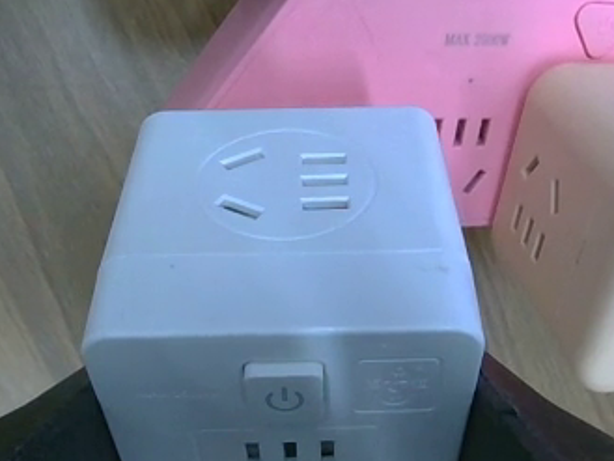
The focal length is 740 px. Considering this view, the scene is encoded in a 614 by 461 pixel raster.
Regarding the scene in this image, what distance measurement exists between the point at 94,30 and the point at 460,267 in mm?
135

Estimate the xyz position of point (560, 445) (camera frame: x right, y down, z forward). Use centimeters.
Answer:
(3.1, 2.6, 8.8)

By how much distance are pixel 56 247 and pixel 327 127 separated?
0.340ft

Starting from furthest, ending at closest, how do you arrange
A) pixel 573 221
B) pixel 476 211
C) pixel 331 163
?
pixel 476 211, pixel 573 221, pixel 331 163

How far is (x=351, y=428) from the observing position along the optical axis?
0.382ft

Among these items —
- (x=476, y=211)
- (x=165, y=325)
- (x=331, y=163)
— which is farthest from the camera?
(x=476, y=211)

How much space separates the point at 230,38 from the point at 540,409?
0.376 feet

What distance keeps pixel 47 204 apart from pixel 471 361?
138 millimetres

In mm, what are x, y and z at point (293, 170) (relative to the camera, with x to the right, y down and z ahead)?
(-2, -10, 128)

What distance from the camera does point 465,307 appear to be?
0.352 ft

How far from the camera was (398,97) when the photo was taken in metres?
0.175

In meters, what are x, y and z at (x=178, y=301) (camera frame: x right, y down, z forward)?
(-0.019, 0.010, 0.107)

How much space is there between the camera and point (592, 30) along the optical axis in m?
0.172

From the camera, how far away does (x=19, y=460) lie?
0.088m

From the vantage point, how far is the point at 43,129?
0.202 m

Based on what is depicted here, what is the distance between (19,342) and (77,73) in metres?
0.076

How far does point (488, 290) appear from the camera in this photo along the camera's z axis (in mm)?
232

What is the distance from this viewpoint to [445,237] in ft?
0.380

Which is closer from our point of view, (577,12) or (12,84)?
(577,12)

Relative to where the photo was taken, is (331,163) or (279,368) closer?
(279,368)

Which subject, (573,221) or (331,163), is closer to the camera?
(331,163)

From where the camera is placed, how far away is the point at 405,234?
0.382ft

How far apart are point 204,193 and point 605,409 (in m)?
0.182
